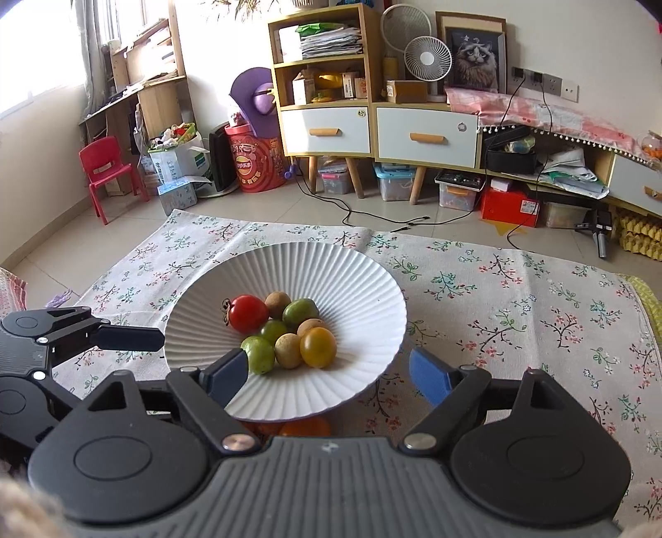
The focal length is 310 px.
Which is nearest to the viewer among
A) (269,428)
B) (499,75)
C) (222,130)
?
(269,428)

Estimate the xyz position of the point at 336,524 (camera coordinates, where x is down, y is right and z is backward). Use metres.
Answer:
(0.037, 0.001, -0.036)

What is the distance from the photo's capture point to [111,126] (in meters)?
1.554

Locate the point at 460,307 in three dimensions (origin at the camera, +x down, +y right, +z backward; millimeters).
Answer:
(26, 133, -289)

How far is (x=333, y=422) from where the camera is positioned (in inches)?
8.43

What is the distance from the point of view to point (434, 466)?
4.8 cm

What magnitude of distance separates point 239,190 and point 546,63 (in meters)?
1.564

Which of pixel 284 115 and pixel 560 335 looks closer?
pixel 560 335

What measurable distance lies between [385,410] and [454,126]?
99.1 cm

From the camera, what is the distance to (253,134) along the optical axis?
1.248 metres

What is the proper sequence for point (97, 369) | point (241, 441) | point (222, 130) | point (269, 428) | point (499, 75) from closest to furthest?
point (241, 441) → point (269, 428) → point (97, 369) → point (499, 75) → point (222, 130)

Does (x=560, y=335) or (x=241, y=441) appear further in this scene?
(x=560, y=335)

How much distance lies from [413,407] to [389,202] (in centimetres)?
108.8

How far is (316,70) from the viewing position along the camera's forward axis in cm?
105.8

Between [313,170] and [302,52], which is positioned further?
[313,170]

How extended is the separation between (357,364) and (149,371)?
0.689ft

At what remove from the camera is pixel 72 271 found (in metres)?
1.125

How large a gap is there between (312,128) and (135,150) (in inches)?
47.62

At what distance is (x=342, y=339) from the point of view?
0.848 ft

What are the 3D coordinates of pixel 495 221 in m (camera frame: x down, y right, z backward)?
(-0.226, 0.636, -1.032)

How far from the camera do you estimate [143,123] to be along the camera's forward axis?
1.366 meters

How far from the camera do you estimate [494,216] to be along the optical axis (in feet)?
3.356

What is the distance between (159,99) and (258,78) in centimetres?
76.2
